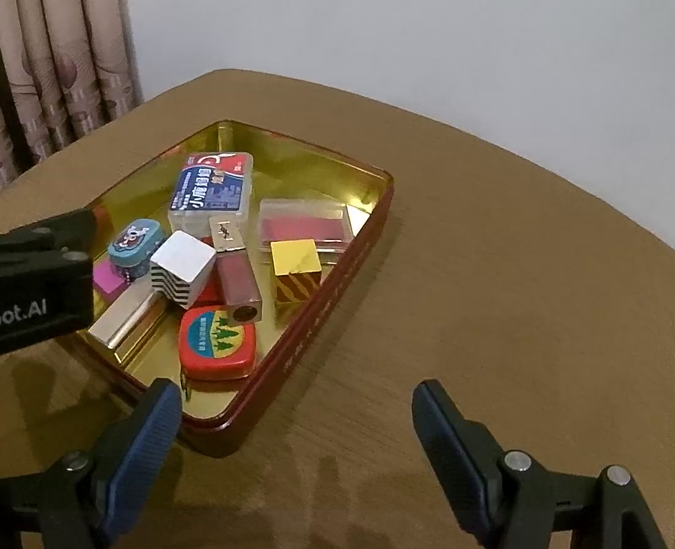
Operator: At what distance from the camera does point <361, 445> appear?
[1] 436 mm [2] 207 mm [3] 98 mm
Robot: 2
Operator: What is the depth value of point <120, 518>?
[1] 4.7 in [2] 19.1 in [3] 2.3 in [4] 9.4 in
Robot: 3
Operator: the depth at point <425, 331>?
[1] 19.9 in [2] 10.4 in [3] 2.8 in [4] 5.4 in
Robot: 2
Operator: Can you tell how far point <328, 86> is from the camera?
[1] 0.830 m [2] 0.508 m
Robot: 2
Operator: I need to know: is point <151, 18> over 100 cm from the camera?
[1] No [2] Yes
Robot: 1
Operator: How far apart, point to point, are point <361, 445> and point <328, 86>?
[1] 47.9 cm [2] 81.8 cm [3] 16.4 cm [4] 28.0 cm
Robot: 1
